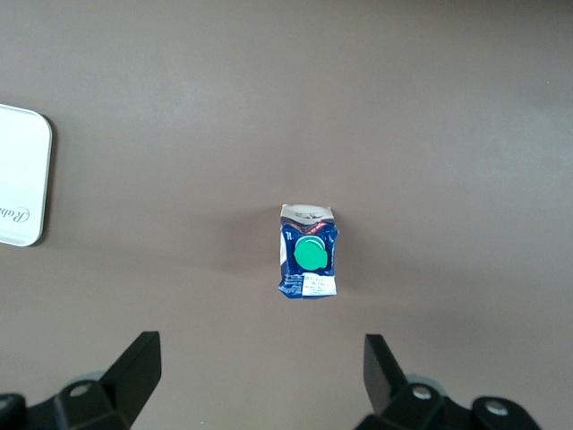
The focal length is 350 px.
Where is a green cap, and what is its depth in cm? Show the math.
Pixel: (311, 255)
Endpoints: (310, 236), (310, 270)
Span in pixels = 270 - 236 = 34 px
Real span ≈ 3.5 cm
Distance = focal length · real span / span in pixels = 350 · 3.5 / 34 = 36.0 cm
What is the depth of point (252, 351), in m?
0.58
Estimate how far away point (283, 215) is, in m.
0.46
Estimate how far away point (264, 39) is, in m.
0.51
